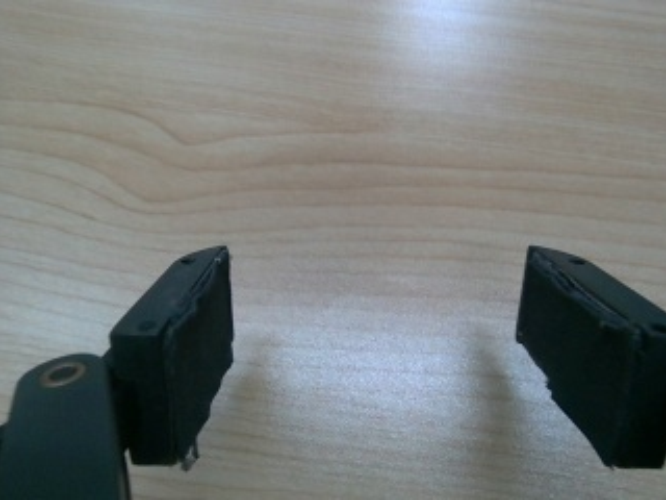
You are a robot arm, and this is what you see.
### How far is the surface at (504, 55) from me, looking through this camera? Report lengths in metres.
0.176 m

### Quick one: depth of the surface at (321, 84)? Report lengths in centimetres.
17.0 cm

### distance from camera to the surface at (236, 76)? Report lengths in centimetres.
17.4 cm

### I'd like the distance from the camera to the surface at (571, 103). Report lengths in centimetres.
16.2 cm

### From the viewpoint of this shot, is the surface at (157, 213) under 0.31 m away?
yes

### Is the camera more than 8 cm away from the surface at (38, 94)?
yes

